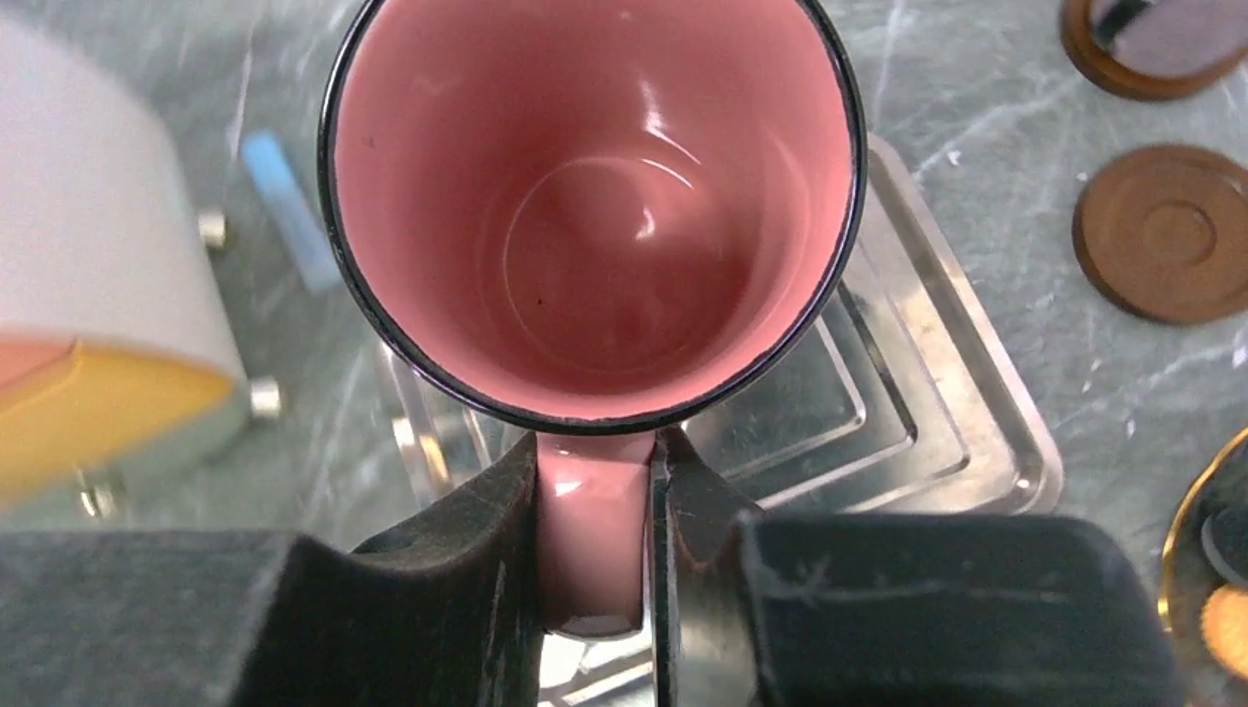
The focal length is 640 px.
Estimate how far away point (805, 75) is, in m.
0.107
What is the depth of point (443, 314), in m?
0.121
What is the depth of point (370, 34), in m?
0.101
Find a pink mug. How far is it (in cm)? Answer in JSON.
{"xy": [590, 161], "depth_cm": 15.7}
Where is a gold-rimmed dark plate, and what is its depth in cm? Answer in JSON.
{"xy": [1219, 486], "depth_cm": 34.6}
